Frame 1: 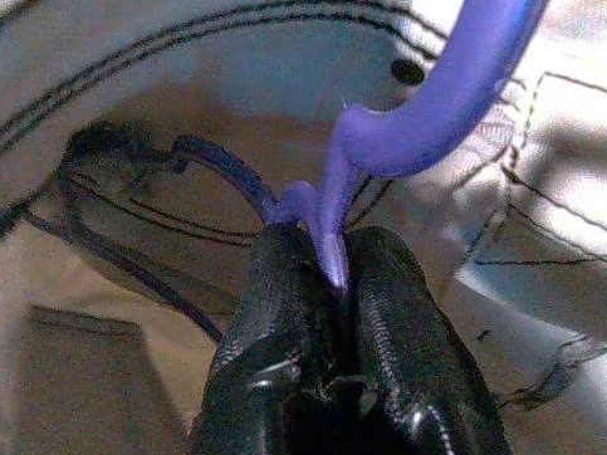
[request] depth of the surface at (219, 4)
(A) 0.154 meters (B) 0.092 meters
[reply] (B) 0.092 meters
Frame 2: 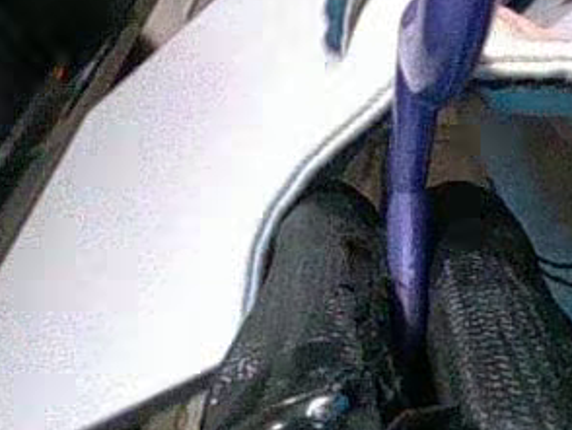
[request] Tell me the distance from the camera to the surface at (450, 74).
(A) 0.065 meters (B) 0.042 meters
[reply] (A) 0.065 meters
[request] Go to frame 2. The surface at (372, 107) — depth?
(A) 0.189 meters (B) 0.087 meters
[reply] (B) 0.087 meters
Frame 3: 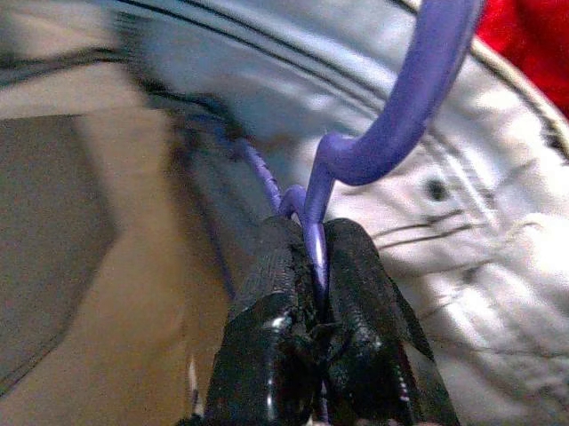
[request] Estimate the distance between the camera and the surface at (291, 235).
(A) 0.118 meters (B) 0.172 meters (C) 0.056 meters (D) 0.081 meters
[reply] (D) 0.081 meters
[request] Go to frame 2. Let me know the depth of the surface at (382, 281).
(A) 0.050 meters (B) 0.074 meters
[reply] (B) 0.074 meters
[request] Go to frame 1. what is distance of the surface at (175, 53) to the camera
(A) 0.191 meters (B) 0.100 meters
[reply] (B) 0.100 meters
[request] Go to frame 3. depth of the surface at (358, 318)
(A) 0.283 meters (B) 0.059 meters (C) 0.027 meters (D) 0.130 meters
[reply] (B) 0.059 meters
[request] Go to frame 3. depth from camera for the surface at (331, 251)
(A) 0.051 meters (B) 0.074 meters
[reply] (B) 0.074 meters
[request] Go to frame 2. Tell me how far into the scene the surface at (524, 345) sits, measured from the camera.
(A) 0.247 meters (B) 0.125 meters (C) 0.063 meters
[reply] (C) 0.063 meters
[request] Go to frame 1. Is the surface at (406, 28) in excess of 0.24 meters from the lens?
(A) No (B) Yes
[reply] (A) No
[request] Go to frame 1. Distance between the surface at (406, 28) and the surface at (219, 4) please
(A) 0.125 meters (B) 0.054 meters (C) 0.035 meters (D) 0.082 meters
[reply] (C) 0.035 meters
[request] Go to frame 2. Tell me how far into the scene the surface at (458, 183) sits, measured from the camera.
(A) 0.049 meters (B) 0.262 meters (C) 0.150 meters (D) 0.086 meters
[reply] (D) 0.086 meters
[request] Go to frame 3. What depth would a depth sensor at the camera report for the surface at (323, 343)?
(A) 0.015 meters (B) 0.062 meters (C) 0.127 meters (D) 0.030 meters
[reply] (B) 0.062 meters
